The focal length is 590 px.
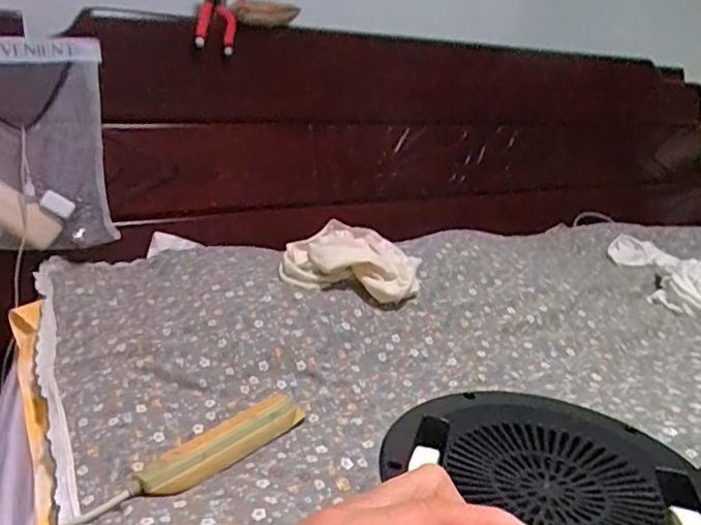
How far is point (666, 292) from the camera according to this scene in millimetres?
1064

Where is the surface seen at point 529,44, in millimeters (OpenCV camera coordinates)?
(425, -516, 1395)

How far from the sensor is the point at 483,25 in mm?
1303

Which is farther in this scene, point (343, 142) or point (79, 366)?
point (343, 142)

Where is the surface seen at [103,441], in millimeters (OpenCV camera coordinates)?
(-261, 190, 624)

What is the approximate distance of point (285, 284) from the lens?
85.9 centimetres

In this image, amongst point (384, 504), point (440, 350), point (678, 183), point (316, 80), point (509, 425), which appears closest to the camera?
point (384, 504)

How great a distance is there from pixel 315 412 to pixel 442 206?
2.937 ft

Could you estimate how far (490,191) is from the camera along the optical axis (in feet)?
5.034

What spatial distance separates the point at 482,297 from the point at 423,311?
10.5 cm

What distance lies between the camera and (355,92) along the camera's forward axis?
1.120 m

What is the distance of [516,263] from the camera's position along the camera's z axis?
1.011 metres

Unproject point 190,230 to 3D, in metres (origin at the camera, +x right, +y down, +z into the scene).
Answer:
(-0.326, -0.064, 1.199)

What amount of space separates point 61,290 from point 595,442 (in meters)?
0.827

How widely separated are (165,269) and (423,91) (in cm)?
64.4

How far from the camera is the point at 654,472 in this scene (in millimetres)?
377

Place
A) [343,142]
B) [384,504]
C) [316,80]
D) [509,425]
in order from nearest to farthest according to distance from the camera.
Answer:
[384,504] < [509,425] < [316,80] < [343,142]

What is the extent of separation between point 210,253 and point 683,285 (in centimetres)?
81.9

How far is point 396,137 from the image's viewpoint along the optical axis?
4.174 feet

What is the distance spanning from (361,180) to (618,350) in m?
0.676

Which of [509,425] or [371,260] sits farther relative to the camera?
[371,260]

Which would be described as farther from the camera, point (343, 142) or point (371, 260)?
point (343, 142)

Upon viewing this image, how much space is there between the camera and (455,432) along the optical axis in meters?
0.399
